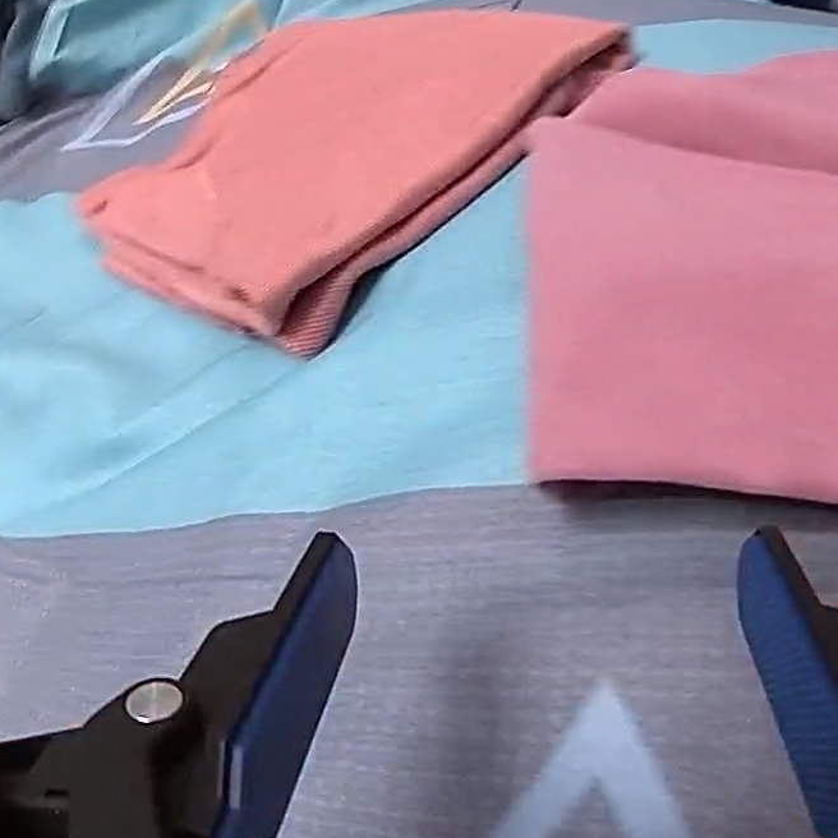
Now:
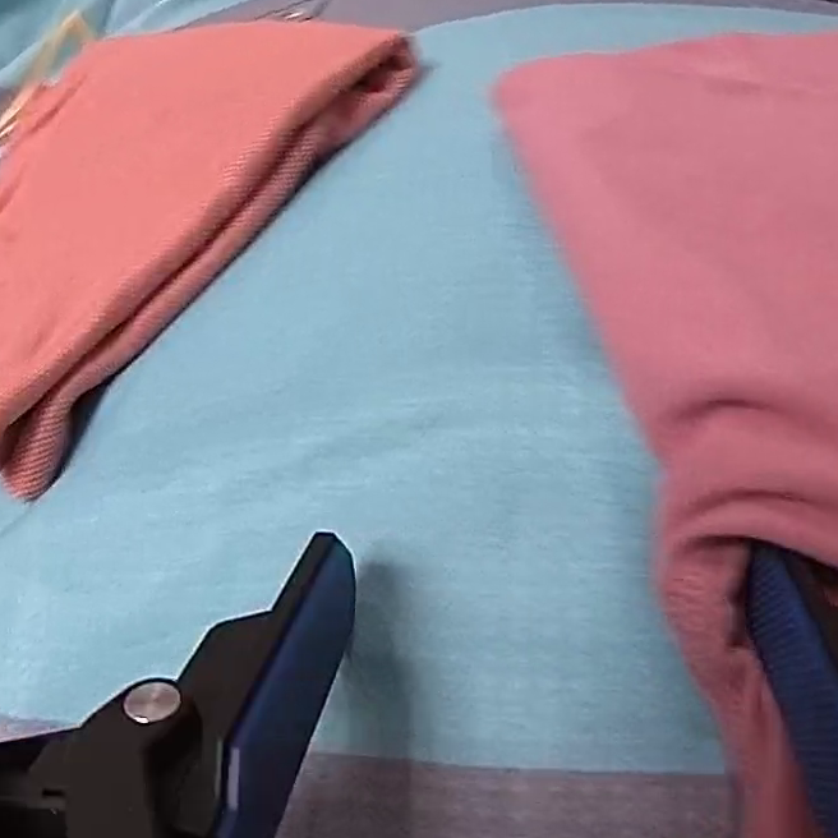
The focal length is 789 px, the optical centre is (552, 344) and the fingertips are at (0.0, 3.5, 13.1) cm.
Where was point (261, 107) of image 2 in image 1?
[505, 72]
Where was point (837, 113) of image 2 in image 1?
out of view
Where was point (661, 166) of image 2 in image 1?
[825, 148]
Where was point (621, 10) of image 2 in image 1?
[784, 27]
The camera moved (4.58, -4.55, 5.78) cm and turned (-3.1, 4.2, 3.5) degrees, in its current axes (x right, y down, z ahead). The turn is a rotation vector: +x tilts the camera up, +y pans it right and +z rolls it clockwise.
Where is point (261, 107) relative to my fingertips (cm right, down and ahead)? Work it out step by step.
Match in image 1: (505, 72)
Lens distortion: too large to triangulate
Depth by eye ~ 22.3 cm
Right of the camera ~ -9.0 cm
Down from the camera ~ -7.3 cm
From the fingertips = (right, down, depth) - fingertips = (-9.0, -7.3, 22.3) - (0.0, 3.5, 13.1) = (-9.0, -10.8, 9.2) cm
Between the fingers? no
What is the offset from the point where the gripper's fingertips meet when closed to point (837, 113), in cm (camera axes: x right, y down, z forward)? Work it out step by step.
Match in image 1: out of view, so can't triangulate
Depth by eye ~ 19.0 cm
Right of the camera ~ 7.4 cm
Down from the camera ~ -6.0 cm
From the fingertips = (right, down, depth) - fingertips = (7.4, -6.0, 19.0) - (0.0, 3.5, 13.1) = (7.4, -9.5, 5.9) cm
Between the fingers? no
